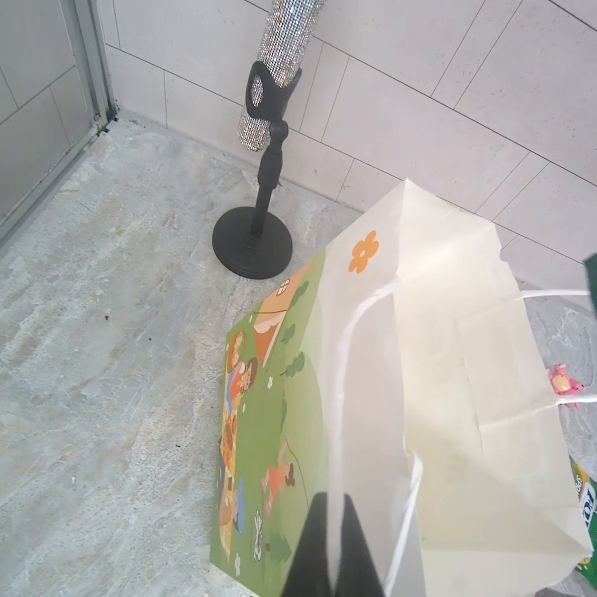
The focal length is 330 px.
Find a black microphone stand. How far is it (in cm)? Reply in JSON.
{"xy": [251, 235], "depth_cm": 47.1}
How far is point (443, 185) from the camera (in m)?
0.57
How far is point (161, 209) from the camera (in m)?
0.46
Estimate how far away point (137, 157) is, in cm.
48.2
